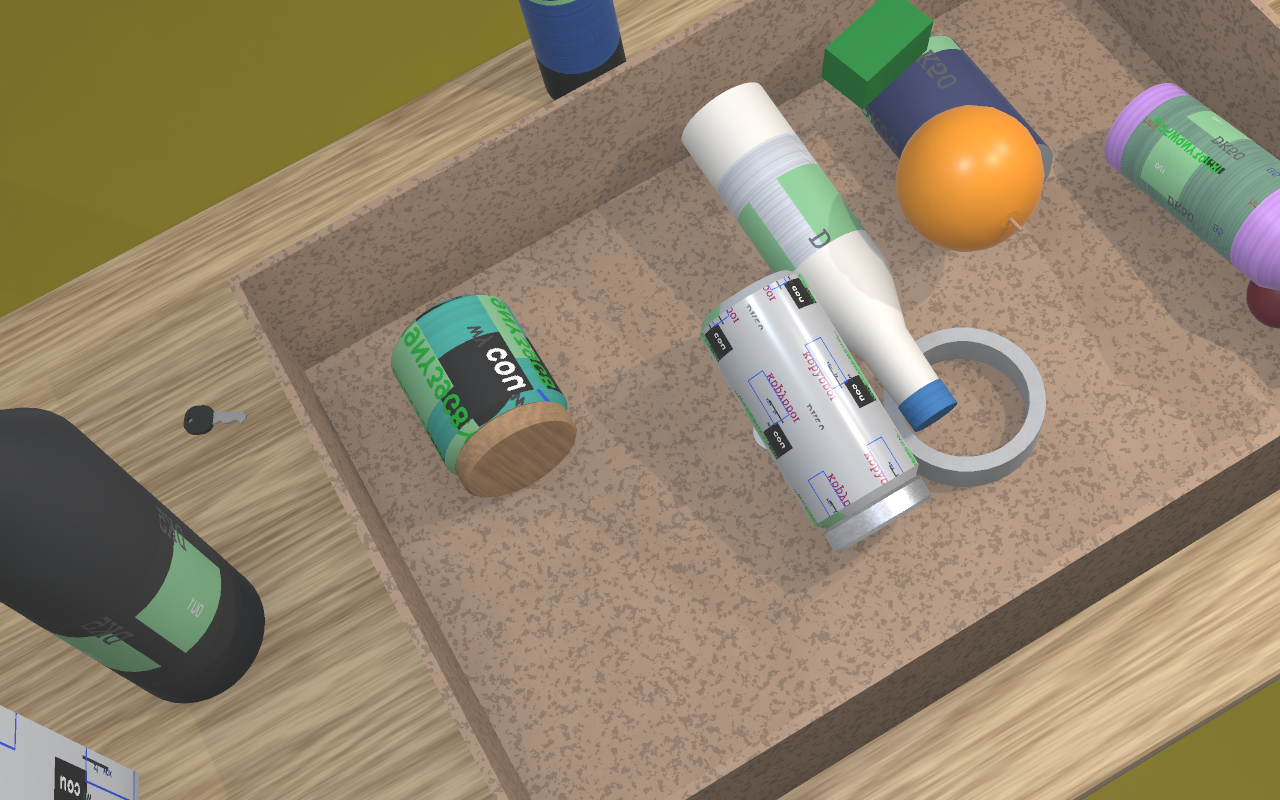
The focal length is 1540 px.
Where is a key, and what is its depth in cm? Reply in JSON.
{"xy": [209, 419], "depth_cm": 100.1}
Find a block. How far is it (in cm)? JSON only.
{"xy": [876, 49], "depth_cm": 92.6}
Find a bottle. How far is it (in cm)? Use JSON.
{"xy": [813, 239], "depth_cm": 90.0}
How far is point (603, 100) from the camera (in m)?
0.943
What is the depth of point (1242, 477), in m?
0.811
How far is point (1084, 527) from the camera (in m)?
0.892
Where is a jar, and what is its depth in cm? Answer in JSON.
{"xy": [813, 408], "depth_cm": 84.9}
